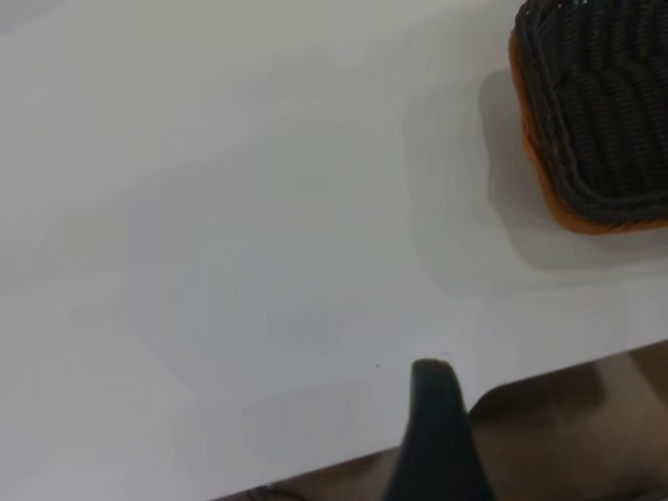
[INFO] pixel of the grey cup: Not found
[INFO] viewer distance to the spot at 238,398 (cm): 54.1
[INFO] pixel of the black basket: 616,104
